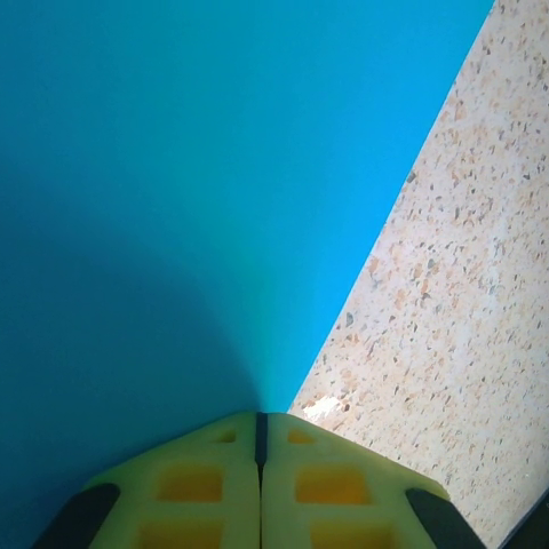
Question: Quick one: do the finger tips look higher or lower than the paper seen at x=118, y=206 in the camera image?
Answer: In the camera image, the finger tips appear lower than the paper seen at x=118, y=206.

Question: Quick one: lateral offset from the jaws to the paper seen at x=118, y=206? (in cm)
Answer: The off-center distance of the paper seen at x=118, y=206 from the gripper centerline is 2.0 cm left.

